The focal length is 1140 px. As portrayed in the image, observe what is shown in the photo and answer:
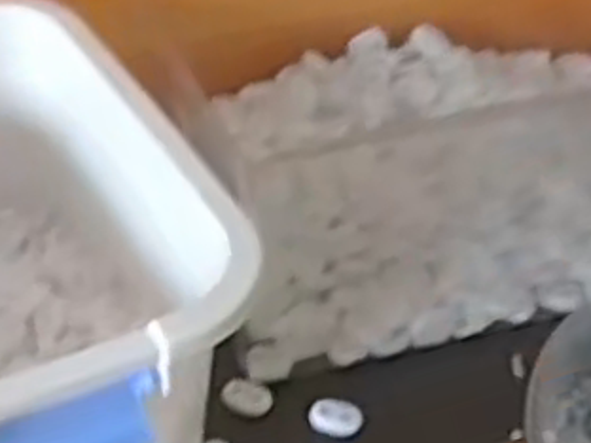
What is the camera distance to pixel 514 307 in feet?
1.85

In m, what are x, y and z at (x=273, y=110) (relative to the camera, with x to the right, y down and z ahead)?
(-0.012, -0.059, 0.621)

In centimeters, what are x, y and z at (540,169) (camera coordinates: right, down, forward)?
(12.6, -2.6, 61.5)

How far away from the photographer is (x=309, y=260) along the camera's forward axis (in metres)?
0.57

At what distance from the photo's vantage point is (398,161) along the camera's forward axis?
0.59 meters

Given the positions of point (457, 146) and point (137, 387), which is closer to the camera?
point (137, 387)

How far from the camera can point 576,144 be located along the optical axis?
63.7 cm

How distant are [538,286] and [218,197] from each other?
0.677 ft

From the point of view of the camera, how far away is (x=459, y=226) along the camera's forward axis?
58.6 centimetres

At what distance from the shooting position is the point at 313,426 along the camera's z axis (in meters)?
0.51

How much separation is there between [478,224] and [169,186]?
0.18 m

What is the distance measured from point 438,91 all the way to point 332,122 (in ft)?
0.21

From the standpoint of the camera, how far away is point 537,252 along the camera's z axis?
0.58 metres

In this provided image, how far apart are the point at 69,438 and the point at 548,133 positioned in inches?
13.35

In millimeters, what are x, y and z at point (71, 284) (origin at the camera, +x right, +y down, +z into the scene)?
(-108, 30, 544)

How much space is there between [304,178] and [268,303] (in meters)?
0.07

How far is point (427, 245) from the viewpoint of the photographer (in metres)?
0.58

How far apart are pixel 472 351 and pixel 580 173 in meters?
0.13

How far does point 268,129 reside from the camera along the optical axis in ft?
1.99
